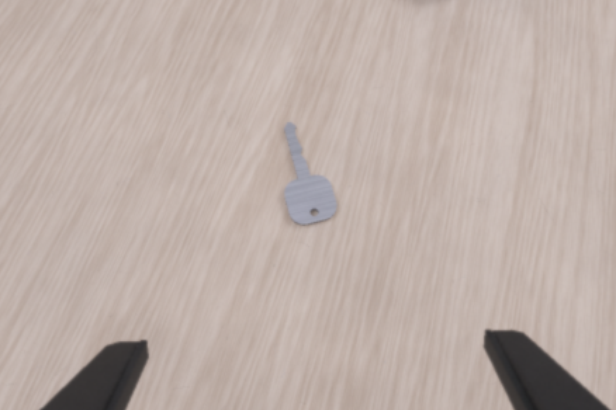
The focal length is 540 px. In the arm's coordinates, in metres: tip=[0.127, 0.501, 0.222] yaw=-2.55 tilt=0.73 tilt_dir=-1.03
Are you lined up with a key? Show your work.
Key: at (307, 188)
Where the gripper would land if it went straight down: (306, 373)
Error right in the image ≈ 0.002 m
Error up in the image ≈ 0.083 m
Image right, in the arm's axes = (cos(yaw), sin(yaw)) = (cos(-2.55), sin(-2.55)) = (-0.830, -0.558)
Image up, in the arm's axes = (-sin(yaw), cos(yaw)) = (0.558, -0.830)
Move = error right × image right + error up × image up = 0.002 × (-0.830, -0.558) + 0.083 × (0.558, -0.830) = (0.045, -0.070) m
Target = tip + move = (0.127, 0.501) + (0.045, -0.070) = (0.172, 0.431) m
Distance to move = √(0.045² + (-0.070)²) = 0.083 m
Lined up (within 0.02 m)? 0.083 ≥ 0.02, so no
